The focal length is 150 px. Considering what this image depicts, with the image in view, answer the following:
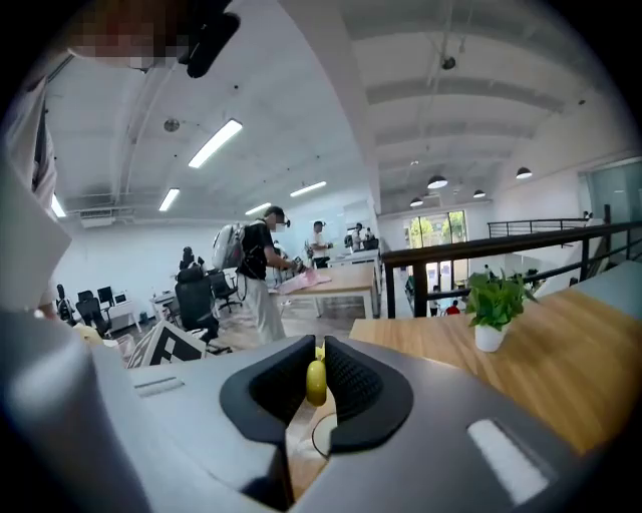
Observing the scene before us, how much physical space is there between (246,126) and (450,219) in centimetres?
780.7

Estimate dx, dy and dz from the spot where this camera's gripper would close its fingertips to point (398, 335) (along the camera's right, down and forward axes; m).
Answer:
(0.289, 0.214, 0.371)

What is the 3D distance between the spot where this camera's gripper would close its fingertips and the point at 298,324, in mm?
2366

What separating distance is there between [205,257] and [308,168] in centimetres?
472.2

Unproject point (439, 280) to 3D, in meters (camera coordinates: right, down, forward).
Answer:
(5.580, 0.901, 5.988)

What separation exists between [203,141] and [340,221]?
14.711 feet

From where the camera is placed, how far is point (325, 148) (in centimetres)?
340.5

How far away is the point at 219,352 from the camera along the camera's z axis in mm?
1502

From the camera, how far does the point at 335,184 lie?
496.7 cm

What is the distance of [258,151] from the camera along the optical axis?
305.3cm

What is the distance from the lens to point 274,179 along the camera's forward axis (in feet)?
15.039

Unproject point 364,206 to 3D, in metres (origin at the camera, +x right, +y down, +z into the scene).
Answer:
(1.550, -1.875, 5.008)

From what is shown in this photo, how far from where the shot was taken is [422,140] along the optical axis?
286.8cm

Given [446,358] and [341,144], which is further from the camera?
[341,144]

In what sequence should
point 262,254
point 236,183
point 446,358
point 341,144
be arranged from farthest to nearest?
1. point 236,183
2. point 341,144
3. point 262,254
4. point 446,358

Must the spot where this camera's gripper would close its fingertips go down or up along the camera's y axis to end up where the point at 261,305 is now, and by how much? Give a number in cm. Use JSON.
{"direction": "down", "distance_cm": 35.8}

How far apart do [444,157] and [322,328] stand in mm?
5895

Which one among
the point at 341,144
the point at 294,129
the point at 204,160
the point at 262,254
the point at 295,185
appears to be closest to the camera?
the point at 262,254

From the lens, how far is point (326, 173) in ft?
15.473

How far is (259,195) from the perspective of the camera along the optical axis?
551.6 centimetres

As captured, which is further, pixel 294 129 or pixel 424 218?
pixel 424 218

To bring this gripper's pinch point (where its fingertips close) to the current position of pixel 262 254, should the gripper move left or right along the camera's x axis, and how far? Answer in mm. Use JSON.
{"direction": "left", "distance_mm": 507}

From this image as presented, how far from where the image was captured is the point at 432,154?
132.99 inches

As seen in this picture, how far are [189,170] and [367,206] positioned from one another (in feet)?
17.910

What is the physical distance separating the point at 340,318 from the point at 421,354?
1953 millimetres

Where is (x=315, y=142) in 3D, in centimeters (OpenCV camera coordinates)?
(-10.9, -284.4, 311.9)
